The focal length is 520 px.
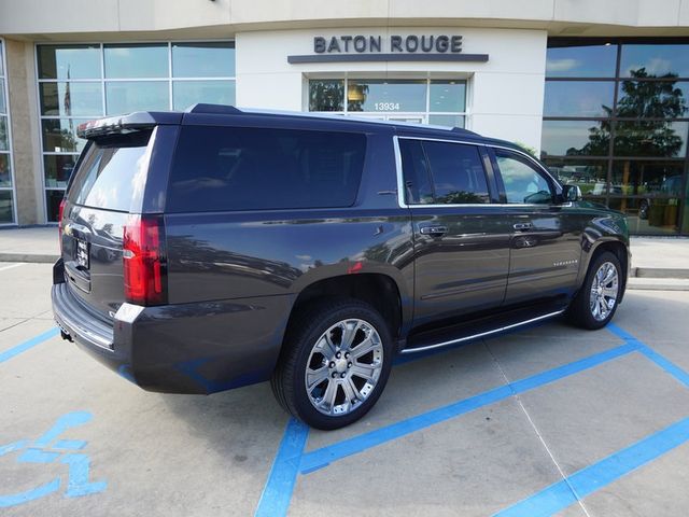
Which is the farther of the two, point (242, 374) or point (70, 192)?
point (70, 192)

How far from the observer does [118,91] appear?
541 inches

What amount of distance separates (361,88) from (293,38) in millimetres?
1920

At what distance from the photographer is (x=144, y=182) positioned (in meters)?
2.70

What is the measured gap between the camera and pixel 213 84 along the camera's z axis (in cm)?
1330

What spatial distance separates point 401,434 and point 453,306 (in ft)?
3.66

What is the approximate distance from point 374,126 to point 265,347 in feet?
5.46

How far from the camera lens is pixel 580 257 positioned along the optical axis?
505 cm

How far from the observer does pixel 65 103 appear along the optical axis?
552 inches

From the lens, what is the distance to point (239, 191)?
292 centimetres

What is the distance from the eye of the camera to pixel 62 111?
1408cm

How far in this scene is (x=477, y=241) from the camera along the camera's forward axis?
405cm

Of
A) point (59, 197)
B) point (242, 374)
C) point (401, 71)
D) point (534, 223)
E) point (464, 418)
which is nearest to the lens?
point (242, 374)

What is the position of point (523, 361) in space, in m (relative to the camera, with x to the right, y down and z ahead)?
(1.60, 0.91, 4.66)

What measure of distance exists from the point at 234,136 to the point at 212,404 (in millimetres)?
1968

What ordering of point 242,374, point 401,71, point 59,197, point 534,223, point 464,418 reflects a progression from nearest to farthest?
point 242,374, point 464,418, point 534,223, point 401,71, point 59,197

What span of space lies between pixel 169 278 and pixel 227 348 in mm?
518

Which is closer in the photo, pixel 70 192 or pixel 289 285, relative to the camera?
pixel 289 285

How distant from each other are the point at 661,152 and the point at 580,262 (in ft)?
32.9

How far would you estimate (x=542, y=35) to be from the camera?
11.8 metres

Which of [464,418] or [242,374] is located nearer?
[242,374]

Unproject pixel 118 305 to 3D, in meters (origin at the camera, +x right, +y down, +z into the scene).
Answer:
(-1.22, 0.25, 2.84)

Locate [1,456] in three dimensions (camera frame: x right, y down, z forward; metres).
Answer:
(-2.02, 1.16, 3.08)
